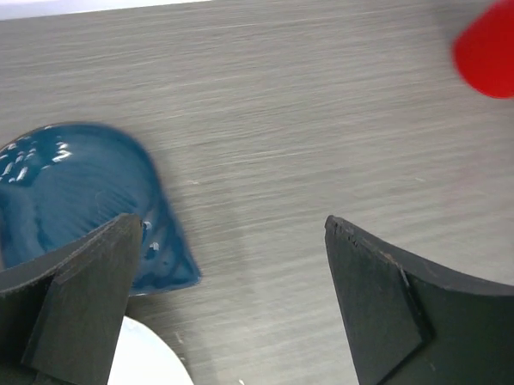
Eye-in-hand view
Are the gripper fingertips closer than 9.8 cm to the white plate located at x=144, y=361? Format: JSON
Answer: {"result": false}
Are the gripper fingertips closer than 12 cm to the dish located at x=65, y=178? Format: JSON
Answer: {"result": false}
